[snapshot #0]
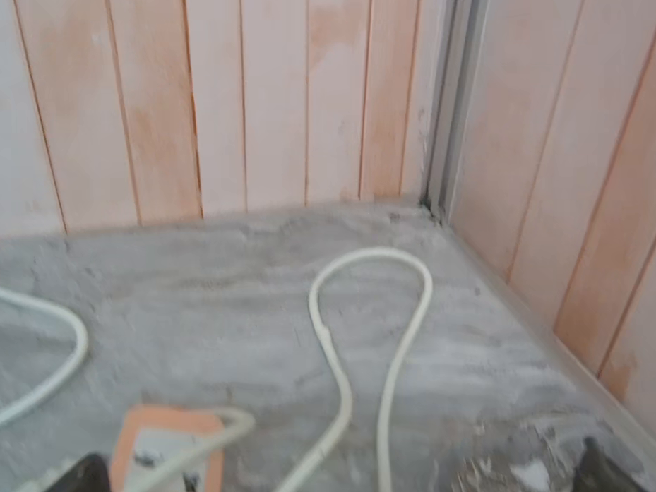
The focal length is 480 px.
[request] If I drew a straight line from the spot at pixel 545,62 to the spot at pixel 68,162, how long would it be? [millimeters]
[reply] about 452 mm
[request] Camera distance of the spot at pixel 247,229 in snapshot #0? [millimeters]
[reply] about 493 mm
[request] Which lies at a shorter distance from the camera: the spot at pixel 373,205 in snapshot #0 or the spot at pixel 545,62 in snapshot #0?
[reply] the spot at pixel 545,62 in snapshot #0
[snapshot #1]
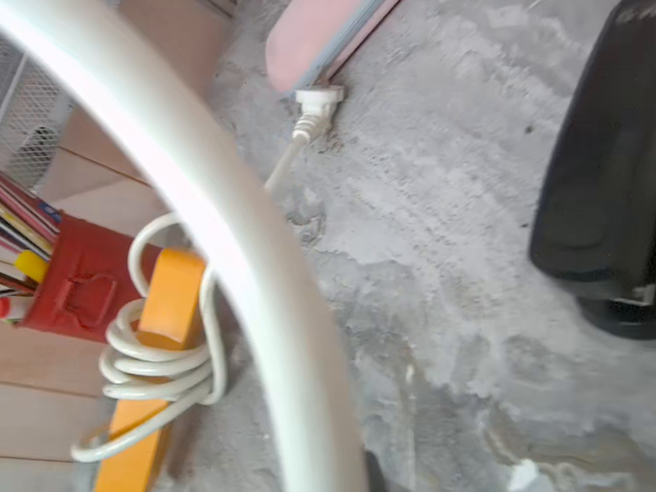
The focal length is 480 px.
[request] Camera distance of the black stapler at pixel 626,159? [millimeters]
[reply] about 135 mm
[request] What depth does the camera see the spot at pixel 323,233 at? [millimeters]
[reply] about 303 mm
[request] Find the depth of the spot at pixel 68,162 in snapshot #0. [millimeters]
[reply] about 466 mm
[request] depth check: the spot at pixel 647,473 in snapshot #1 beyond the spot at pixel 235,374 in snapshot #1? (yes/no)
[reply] no
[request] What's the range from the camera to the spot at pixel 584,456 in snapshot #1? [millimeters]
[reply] about 155 mm
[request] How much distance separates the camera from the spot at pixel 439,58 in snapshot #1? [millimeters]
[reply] about 267 mm
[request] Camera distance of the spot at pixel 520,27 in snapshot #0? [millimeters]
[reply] about 421 mm
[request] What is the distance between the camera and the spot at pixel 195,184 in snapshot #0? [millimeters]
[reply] about 505 mm
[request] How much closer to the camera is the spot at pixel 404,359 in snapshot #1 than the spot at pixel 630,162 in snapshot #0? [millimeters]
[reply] 105 mm
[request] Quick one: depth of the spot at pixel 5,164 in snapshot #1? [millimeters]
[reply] about 440 mm
